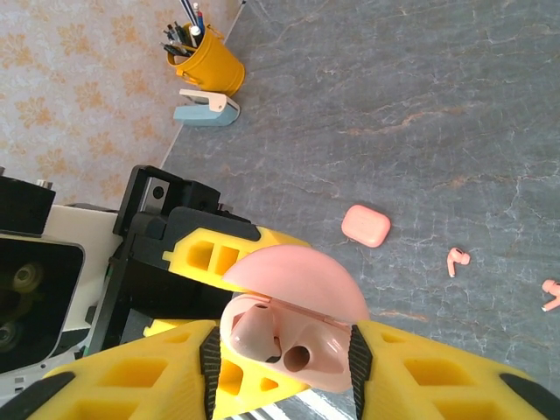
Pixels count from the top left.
**Let me know the depth of the charging case. Measure in centimetres. Roughly is fine. Answer in a sentence.**
From the viewpoint of this photo, the charging case is 11 cm away.

**Tell me how far into the scene the earbud at (254, 340) sits, measured from the camera. Measure in centimetres. Roughly is fine. Answer in a sentence.**
The distance between the lens and the earbud at (254, 340) is 10 cm.

